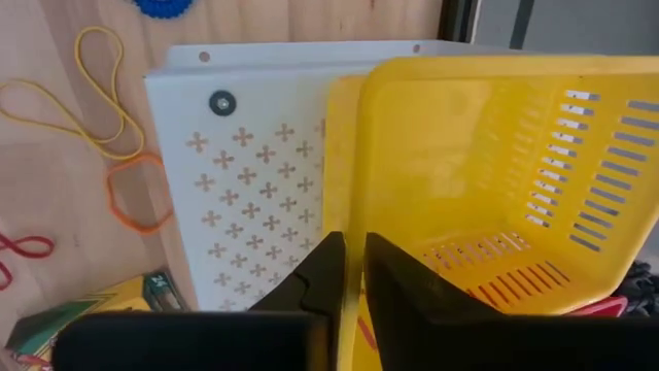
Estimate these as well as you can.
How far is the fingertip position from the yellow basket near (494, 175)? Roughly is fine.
~12 cm.
